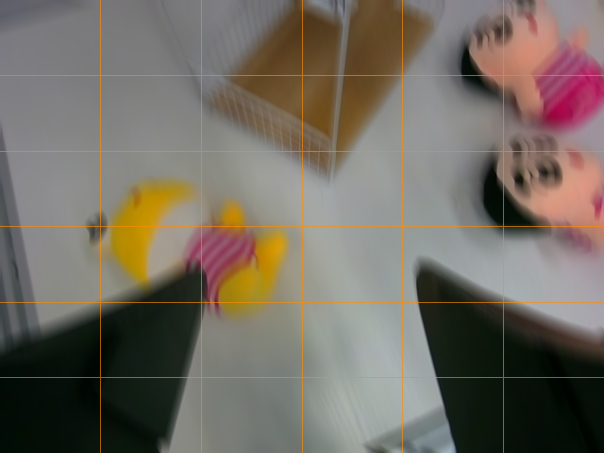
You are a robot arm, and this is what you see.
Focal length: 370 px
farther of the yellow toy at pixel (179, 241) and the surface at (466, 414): the yellow toy at pixel (179, 241)
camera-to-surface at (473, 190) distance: 17.9in
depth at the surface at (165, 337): 4.3in
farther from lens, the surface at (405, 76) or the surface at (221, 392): the surface at (405, 76)
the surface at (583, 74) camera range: 16.8in
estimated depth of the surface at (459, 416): 4.2in
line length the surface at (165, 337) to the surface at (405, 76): 19.7in
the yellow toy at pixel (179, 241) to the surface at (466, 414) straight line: 12.2in
